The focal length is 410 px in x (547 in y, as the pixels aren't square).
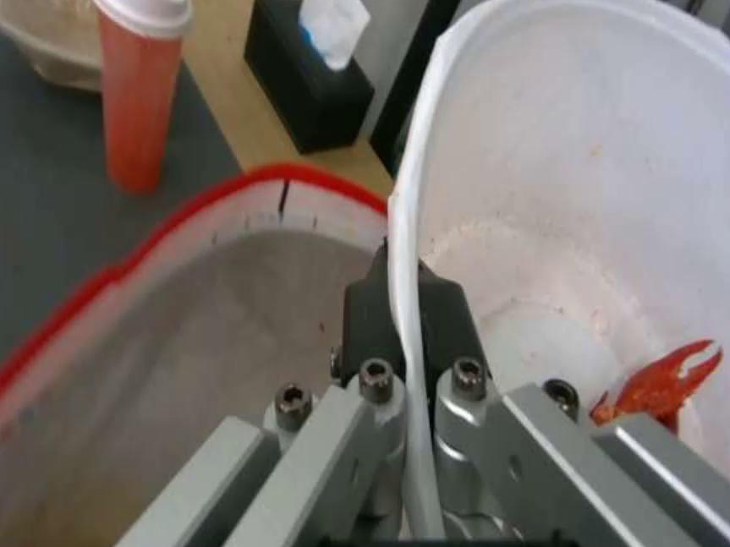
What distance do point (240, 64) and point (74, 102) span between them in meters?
0.277

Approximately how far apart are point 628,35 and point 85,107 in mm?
593

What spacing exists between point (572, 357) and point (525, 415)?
14.8 cm

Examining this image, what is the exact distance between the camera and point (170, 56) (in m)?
0.404

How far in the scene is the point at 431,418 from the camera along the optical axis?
3.88 inches

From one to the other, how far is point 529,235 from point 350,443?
0.170 meters

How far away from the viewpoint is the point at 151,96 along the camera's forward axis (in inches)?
16.47

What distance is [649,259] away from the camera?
0.204 metres

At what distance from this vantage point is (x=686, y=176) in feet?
0.608

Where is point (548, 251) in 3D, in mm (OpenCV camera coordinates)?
(96, -9, 215)

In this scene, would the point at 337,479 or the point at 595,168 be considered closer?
the point at 337,479

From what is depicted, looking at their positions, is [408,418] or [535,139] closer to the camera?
[408,418]

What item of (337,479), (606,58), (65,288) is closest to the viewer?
(337,479)

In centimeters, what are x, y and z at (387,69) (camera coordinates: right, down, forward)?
(5.2, -35.3, 94.5)

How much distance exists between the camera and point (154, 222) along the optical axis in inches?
19.19

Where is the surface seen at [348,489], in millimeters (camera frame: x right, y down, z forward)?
(-3, 30, 75)

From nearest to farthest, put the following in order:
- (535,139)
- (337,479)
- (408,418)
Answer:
(337,479)
(408,418)
(535,139)

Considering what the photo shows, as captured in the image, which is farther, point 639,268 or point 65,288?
point 65,288

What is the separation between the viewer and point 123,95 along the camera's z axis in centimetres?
41.0

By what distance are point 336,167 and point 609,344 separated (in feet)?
1.791

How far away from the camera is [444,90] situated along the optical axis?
5.23 inches

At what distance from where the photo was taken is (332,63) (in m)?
0.669

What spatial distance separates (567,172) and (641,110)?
0.035 meters
